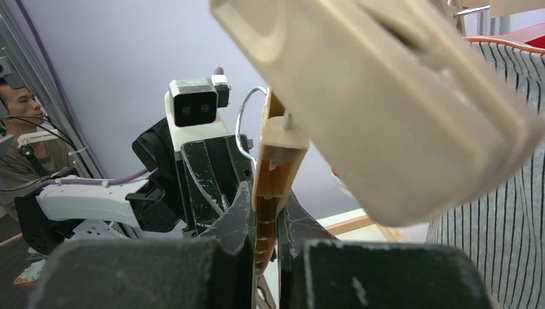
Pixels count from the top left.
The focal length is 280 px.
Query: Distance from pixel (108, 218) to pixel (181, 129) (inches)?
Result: 8.9 in.
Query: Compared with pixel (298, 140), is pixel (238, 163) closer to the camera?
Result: No.
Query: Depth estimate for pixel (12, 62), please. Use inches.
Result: 23.9 in.
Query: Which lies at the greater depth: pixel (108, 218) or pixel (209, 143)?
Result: Pixel (108, 218).
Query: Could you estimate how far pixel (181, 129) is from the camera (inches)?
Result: 11.0 in.
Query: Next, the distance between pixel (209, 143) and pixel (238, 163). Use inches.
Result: 1.3 in.
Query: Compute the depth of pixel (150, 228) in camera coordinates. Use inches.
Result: 14.9 in.
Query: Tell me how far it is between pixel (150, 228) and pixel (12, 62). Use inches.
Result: 21.9 in.
